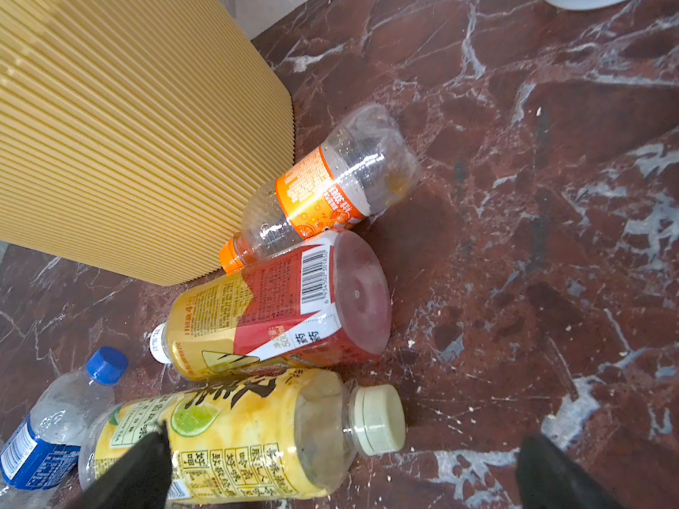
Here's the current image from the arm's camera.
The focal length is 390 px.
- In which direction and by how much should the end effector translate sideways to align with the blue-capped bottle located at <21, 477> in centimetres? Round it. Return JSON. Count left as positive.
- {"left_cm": 26}
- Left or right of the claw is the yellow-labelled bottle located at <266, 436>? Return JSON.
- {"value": "left"}
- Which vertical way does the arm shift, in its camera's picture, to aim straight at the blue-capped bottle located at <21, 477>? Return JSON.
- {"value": "down"}
